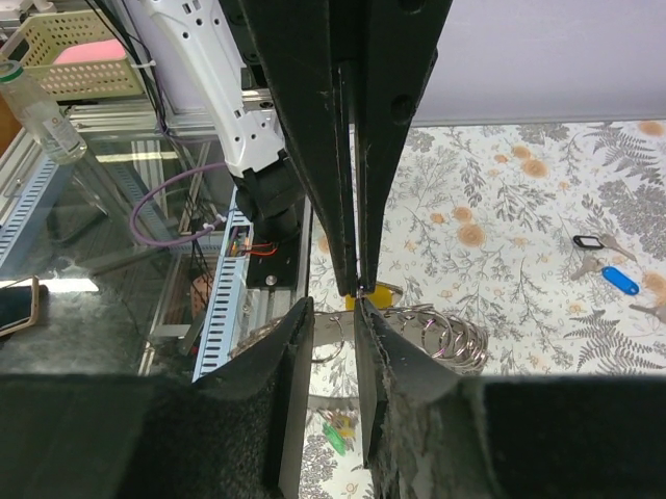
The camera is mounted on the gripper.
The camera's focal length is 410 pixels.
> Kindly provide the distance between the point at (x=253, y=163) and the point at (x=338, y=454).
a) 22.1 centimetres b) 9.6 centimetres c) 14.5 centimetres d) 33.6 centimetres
d
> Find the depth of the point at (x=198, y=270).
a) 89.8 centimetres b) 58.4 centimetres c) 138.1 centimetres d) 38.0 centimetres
b
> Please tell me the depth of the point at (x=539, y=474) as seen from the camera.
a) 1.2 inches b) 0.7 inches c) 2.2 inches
a
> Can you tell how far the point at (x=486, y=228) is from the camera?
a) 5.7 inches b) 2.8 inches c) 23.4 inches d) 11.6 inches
c
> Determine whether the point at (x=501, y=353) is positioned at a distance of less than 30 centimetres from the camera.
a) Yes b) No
b
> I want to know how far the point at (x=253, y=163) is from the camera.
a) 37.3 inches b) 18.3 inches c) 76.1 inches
b
